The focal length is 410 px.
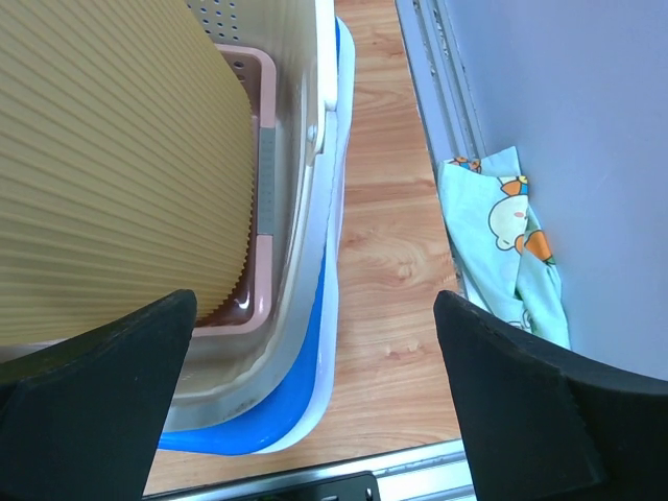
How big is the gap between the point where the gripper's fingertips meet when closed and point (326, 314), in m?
0.082

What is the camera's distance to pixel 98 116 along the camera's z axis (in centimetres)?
15.5

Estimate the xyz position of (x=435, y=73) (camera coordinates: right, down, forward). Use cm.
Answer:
(12.6, -21.0, 48.7)

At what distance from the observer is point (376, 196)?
427mm

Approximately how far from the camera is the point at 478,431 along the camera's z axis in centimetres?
10.9

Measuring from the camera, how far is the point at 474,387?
112mm

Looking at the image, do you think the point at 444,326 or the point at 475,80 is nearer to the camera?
the point at 444,326

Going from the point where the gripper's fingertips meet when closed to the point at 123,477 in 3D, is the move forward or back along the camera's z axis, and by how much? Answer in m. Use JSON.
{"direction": "back", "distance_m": 0.048}

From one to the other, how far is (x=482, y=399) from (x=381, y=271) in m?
0.305

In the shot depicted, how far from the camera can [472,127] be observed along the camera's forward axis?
0.479 meters

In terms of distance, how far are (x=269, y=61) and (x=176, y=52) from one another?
11.0cm

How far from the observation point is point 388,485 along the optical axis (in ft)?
1.205

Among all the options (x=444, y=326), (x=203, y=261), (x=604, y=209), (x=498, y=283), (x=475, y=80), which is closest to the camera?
(x=444, y=326)

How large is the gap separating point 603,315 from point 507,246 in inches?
4.20

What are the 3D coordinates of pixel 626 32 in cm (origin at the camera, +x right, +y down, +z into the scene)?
(20.6, -15.0, 28.0)

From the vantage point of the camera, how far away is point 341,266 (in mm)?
408

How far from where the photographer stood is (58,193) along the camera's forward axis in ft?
0.459

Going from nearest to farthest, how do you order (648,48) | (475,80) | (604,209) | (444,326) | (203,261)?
(444,326), (203,261), (648,48), (604,209), (475,80)

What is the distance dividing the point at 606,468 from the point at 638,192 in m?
0.305

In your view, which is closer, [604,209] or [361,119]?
[604,209]

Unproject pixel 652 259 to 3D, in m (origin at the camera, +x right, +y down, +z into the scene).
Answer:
(0.233, 0.009, 0.291)

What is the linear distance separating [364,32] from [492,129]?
18.7cm

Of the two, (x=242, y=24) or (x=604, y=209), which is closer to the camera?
(x=242, y=24)

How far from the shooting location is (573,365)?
0.080 metres

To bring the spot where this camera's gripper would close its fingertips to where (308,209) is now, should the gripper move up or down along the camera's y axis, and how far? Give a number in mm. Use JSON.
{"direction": "up", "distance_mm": 37}

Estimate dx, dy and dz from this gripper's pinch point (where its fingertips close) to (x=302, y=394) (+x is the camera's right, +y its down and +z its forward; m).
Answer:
(-0.009, 0.060, 0.071)

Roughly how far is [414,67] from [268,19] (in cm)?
25.2
